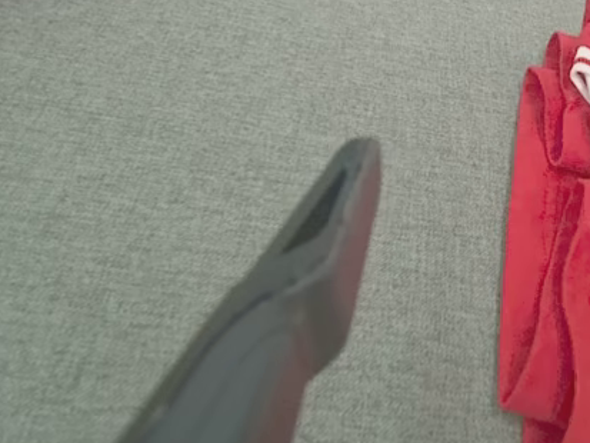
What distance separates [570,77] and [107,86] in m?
0.146

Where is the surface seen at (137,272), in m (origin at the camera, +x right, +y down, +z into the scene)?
(-0.037, 0.011, 0.194)

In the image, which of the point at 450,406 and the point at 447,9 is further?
the point at 447,9

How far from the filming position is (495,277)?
0.199m

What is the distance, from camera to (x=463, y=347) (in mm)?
187

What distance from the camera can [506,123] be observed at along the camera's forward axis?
0.784 ft

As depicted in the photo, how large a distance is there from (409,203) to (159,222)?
68mm

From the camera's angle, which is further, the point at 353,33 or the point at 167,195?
the point at 353,33

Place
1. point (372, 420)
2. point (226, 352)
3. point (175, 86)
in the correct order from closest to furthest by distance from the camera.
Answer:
1. point (226, 352)
2. point (372, 420)
3. point (175, 86)

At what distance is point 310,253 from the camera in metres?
0.086

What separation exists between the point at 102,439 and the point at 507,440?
0.294ft

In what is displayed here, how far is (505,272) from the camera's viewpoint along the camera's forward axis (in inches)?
7.84

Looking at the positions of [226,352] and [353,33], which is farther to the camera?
[353,33]

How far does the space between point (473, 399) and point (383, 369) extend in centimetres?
2.4

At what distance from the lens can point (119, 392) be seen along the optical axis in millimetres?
177

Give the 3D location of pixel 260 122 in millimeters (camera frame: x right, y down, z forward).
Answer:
(-11, -31, 226)

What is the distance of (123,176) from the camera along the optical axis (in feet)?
0.690

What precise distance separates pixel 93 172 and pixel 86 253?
2.6cm

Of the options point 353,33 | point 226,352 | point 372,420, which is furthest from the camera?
point 353,33

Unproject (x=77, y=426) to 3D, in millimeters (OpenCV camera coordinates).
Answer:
(-43, 41, 173)

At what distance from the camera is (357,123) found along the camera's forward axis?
0.230 metres

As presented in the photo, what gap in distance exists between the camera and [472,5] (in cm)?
28.9

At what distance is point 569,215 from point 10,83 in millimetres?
168
